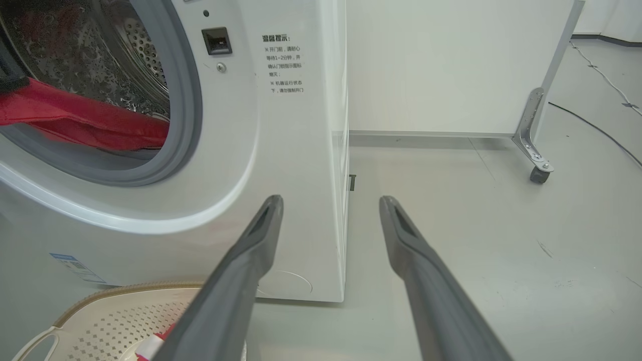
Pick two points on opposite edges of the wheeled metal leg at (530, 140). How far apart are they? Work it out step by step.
True size ≈ 23.6 cm
Edge pixels: (526, 104), (536, 183)
Apparent size = √((536 - 526)² + (183 - 104)²) = 80 px
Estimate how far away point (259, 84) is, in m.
0.212
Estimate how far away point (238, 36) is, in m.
0.204
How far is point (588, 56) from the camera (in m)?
1.597
